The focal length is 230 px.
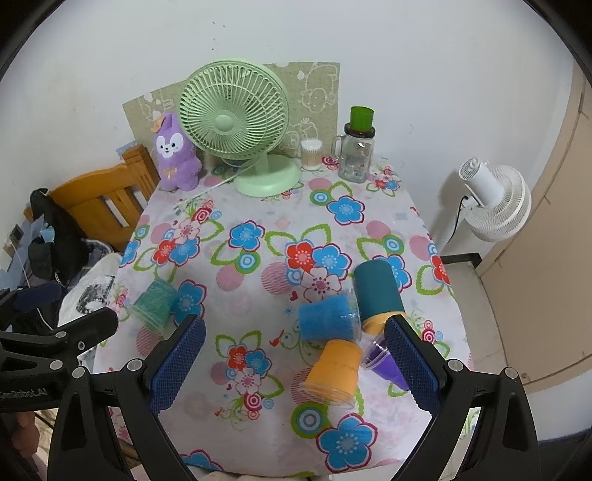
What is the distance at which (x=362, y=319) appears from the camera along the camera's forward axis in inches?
11.97

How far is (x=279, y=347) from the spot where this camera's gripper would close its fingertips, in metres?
0.221

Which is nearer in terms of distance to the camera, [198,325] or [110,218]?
[198,325]

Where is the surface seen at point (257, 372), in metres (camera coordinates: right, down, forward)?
(-0.054, 0.175, 0.300)

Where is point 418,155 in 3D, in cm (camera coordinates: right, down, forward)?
(40.3, -32.0, 61.3)

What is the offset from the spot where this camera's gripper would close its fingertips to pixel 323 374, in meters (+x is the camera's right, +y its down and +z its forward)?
(0.033, 0.107, 0.112)

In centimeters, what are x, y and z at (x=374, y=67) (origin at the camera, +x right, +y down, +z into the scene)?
(20.0, -46.6, 40.1)

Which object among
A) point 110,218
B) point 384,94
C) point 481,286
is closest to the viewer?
point 384,94

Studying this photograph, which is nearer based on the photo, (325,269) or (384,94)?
(325,269)

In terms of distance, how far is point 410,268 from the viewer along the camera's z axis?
388 millimetres

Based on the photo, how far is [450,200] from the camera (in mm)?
766

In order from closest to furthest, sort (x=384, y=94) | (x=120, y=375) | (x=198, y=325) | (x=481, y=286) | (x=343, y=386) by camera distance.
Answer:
(x=120, y=375) < (x=198, y=325) < (x=343, y=386) < (x=384, y=94) < (x=481, y=286)

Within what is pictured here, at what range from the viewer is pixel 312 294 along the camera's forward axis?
14.61 inches

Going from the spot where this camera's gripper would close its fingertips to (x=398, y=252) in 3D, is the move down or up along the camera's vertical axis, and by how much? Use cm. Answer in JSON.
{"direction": "up", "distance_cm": 3.8}

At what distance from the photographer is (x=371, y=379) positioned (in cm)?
28.2

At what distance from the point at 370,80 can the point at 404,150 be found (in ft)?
0.844

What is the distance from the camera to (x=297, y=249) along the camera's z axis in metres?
0.427

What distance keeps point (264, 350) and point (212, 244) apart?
24.1 cm

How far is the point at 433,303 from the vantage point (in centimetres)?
34.2

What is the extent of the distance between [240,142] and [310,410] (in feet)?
1.479

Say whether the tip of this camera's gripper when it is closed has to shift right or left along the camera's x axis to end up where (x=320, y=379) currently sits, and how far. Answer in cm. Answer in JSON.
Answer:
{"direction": "right", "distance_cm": 2.9}

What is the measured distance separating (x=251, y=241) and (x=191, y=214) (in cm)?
19.0

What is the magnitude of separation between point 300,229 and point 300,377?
10.97 inches

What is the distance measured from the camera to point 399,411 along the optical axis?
0.812ft

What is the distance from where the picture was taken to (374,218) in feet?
1.531

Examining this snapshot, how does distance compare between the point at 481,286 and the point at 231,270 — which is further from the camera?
the point at 481,286

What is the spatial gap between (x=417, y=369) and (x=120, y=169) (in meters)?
0.808
